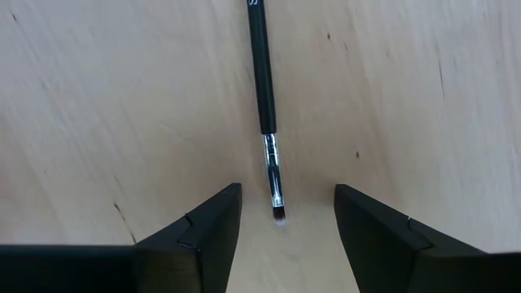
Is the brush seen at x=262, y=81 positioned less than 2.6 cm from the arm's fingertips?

no

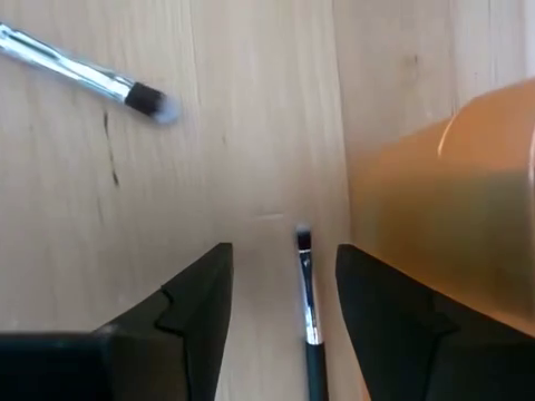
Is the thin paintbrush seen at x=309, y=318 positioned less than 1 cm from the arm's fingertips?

no

